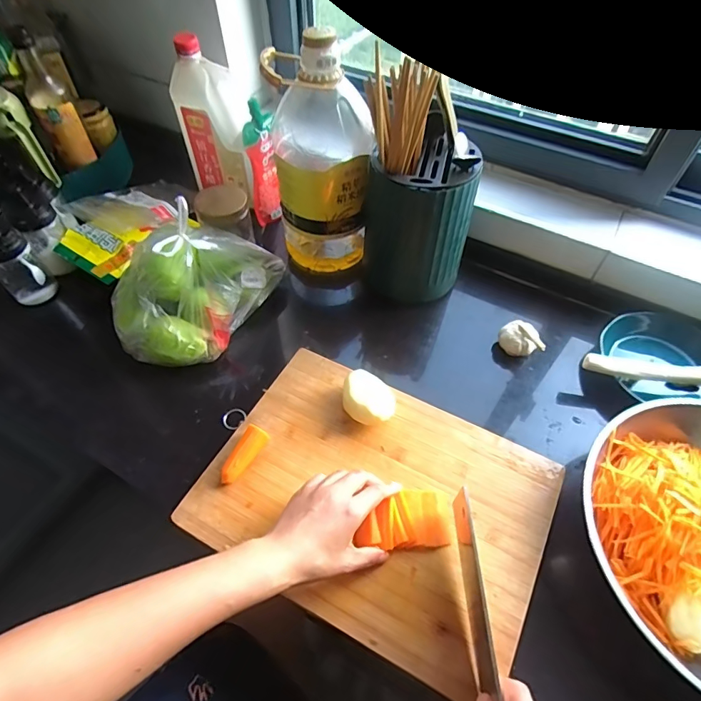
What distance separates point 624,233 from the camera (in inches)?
26.52

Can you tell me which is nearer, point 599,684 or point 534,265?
point 599,684

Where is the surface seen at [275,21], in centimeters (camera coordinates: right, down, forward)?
(-13.4, -59.3, 79.8)

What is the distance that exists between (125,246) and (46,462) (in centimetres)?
60.6

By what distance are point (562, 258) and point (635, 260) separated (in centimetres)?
10.0

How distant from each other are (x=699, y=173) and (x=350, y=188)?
1.719ft

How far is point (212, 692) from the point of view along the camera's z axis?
1.594 ft

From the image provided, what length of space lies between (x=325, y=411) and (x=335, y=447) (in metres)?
0.050

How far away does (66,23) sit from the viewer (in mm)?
907

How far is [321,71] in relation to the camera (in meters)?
0.548

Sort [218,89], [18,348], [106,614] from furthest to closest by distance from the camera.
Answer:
[18,348] > [218,89] > [106,614]

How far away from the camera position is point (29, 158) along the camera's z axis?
69.3 cm

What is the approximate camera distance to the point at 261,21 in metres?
0.808

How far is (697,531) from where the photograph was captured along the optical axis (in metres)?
0.437

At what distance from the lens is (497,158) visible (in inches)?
31.04

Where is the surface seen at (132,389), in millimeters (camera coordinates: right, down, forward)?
(-542, 97, 1101)

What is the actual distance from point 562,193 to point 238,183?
0.562 meters

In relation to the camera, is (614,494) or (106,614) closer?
(106,614)

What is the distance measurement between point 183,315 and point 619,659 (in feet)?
2.135

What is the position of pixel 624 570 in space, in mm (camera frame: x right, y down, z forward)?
(282, 227, 456)

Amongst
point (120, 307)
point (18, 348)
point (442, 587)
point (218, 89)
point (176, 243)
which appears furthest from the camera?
point (18, 348)

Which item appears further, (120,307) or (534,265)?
(534,265)

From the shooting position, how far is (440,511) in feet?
1.613
